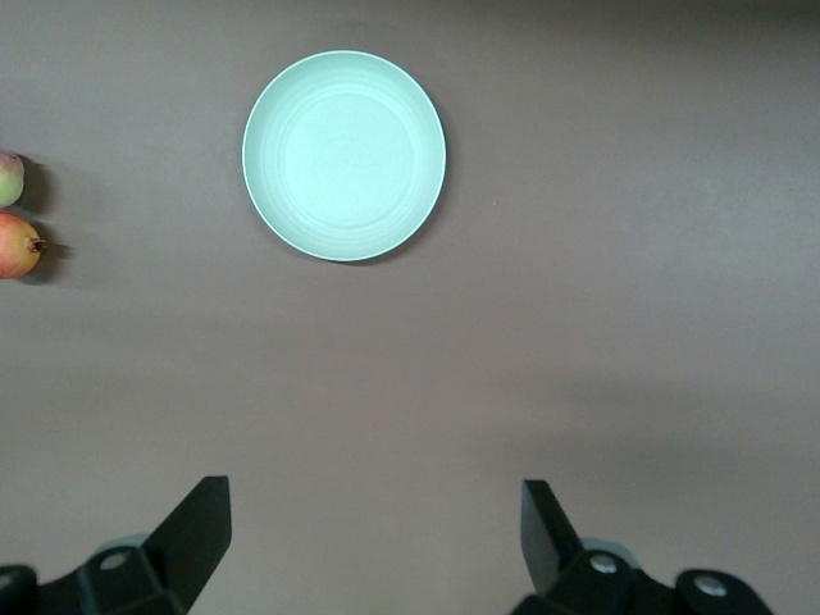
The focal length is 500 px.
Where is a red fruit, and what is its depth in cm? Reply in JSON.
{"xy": [21, 244], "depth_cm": 56.1}
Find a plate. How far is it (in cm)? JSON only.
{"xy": [342, 146], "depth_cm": 56.9}
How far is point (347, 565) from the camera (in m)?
0.64
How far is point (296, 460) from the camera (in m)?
0.62
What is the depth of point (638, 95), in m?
0.55
